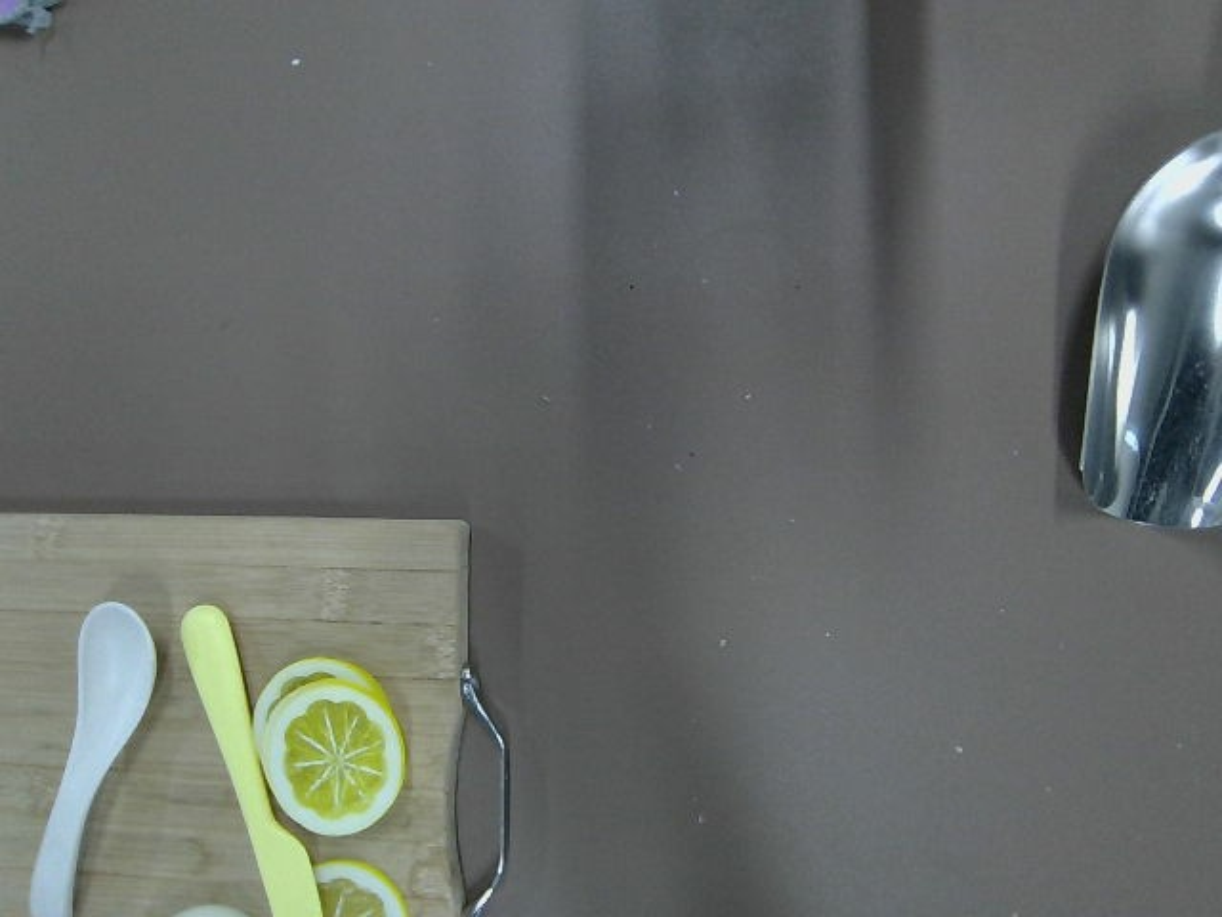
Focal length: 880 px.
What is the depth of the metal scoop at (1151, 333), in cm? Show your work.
Real size ≈ 13.0 cm
Edges: (1151, 178), (1151, 522)
Size in the image = 522 - 178 = 344 px
Depth = focal length · real size / size in the image = 880 · 13.0 / 344 = 33.3 cm
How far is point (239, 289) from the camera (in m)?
0.40
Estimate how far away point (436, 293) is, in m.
0.39
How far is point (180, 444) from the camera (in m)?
0.40
